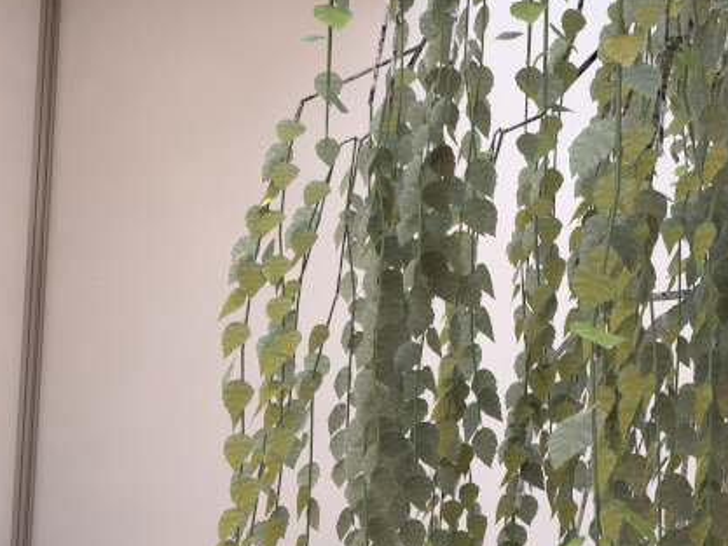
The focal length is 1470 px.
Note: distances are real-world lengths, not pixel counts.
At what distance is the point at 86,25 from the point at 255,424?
1292mm

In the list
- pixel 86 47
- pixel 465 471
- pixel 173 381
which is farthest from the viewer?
pixel 86 47

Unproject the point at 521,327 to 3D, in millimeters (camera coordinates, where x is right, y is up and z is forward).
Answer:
(125, -44, 1233)

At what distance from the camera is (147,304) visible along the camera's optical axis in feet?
14.7

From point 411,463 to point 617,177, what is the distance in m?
0.24

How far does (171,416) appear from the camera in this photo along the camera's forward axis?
4.39 meters

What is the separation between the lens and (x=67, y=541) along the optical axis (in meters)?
4.46

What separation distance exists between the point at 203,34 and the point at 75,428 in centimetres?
115

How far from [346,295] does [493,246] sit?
9.78 ft

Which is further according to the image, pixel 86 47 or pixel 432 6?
pixel 86 47

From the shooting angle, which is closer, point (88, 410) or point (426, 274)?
point (426, 274)

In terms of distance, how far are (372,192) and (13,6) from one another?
384 centimetres

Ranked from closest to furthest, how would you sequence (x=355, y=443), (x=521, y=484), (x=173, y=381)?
(x=355, y=443) → (x=521, y=484) → (x=173, y=381)

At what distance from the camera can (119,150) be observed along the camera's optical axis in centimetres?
461

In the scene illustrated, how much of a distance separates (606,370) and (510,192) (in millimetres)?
3289

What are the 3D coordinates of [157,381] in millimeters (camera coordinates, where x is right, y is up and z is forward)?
(-524, -303, 4428)

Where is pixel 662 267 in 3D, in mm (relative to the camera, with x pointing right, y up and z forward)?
(752, 20, 3847)

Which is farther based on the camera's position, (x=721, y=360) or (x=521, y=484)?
(x=521, y=484)

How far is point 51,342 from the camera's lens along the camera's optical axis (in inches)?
181

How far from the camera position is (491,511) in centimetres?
394

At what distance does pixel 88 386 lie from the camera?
452 cm

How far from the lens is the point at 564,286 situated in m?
3.96

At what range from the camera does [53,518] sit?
4.49 metres
